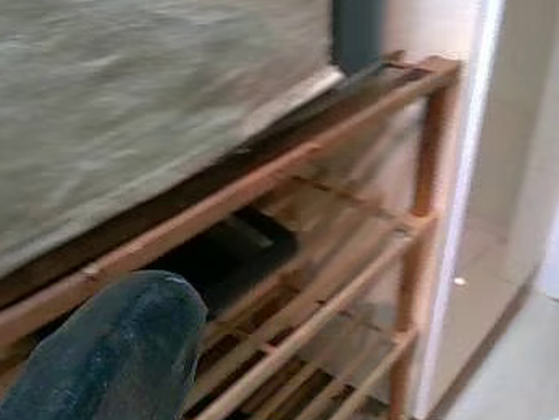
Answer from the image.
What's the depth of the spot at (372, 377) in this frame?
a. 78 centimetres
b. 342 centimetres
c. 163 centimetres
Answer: a
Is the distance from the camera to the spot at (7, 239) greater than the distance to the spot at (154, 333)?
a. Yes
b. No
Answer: a
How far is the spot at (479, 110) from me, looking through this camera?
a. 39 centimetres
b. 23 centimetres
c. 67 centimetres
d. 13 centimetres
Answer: c
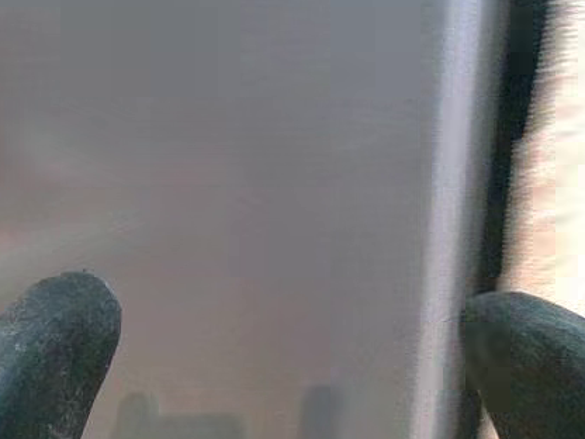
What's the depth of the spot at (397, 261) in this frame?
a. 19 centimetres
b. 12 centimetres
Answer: a
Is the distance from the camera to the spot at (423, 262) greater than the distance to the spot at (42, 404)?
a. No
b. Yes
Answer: b
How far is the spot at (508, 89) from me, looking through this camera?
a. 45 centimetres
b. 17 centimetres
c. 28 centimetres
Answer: b
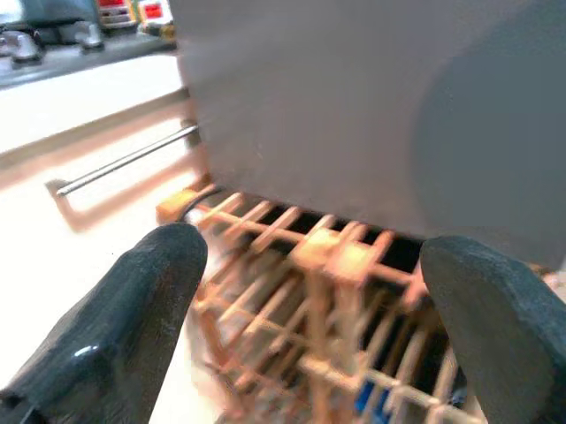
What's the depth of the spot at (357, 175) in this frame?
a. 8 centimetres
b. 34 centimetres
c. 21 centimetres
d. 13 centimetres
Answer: b
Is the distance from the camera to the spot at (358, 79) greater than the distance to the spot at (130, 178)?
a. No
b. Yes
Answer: a
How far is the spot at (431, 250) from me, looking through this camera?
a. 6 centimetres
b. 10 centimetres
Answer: b
